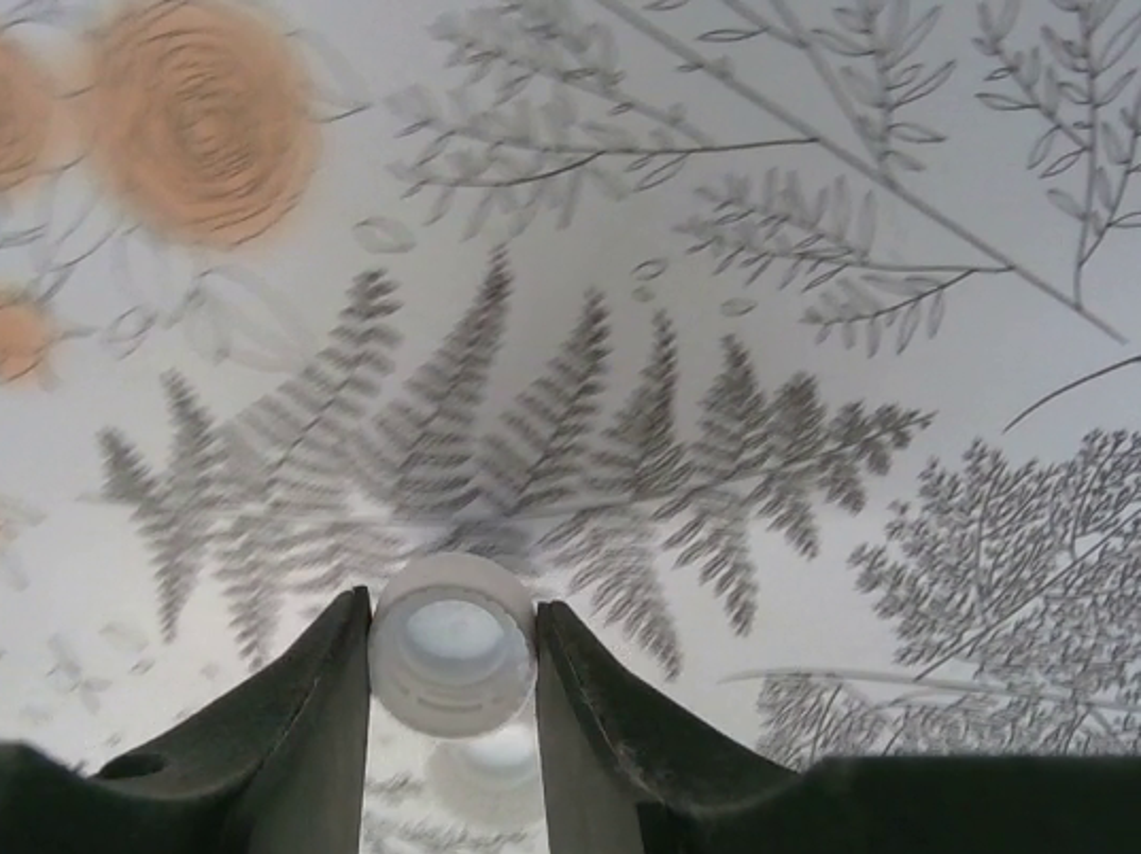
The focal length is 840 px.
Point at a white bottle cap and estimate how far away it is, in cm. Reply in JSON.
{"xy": [449, 642], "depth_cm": 14.9}
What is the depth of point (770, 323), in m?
0.146
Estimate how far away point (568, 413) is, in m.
0.156
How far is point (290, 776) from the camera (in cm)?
7.7
